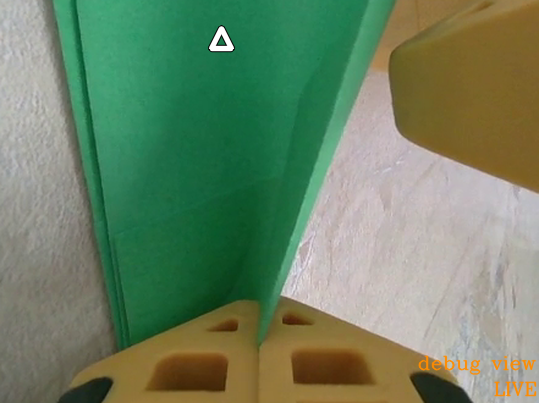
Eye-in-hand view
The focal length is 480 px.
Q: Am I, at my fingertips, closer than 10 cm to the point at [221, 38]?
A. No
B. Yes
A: B
